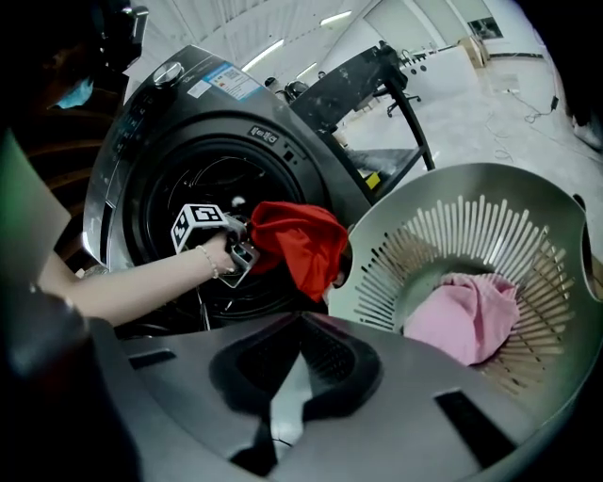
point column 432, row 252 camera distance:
288 millimetres
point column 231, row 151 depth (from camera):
232 millimetres
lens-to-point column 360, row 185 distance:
541 millimetres
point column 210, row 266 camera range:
205 millimetres
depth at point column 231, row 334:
65 millimetres
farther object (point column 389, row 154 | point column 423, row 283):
Point column 389, row 154
